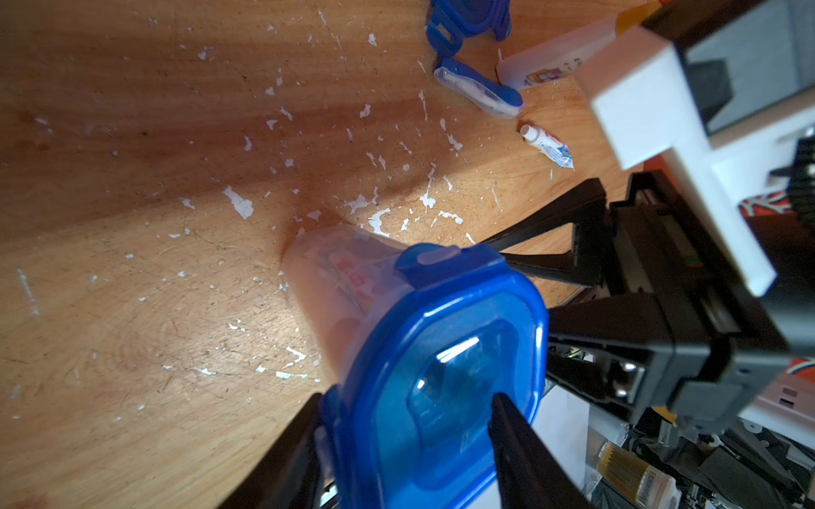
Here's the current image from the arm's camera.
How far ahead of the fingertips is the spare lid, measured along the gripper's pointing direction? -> ~22.3 cm
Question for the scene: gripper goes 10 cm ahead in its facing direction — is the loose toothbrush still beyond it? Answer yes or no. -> Yes
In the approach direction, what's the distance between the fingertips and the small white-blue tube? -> ~26.2 cm
